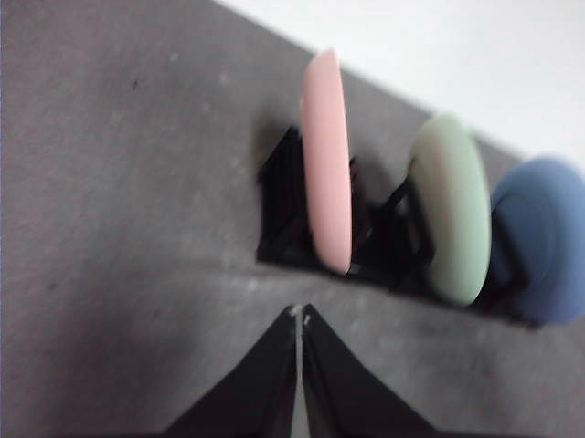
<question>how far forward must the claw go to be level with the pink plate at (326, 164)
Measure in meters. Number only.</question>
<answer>0.184</answer>
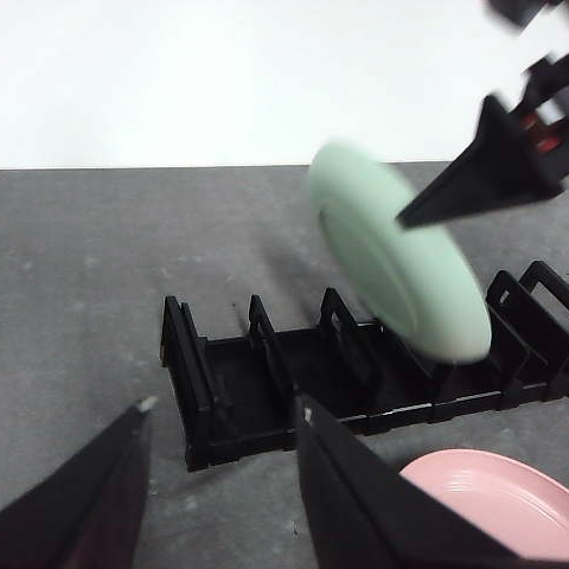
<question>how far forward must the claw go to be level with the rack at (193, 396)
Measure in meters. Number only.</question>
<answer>0.232</answer>
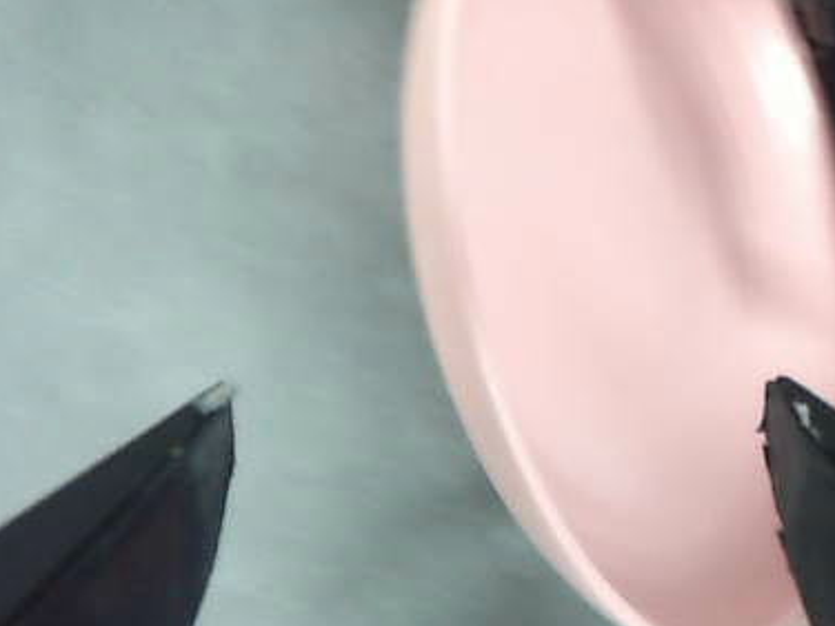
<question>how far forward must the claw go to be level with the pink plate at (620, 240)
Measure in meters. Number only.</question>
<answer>0.144</answer>
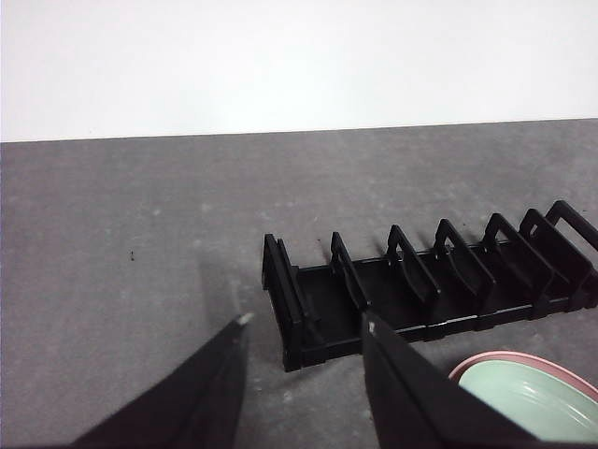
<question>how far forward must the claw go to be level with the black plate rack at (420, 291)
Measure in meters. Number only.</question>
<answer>0.311</answer>
